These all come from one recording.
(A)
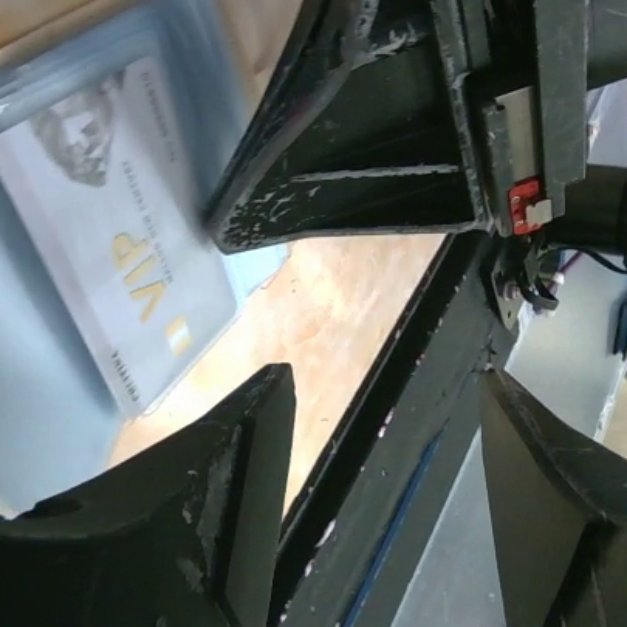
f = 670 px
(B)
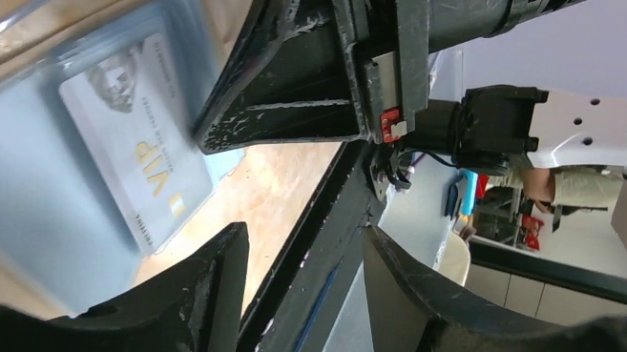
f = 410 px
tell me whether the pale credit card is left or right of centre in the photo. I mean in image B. left
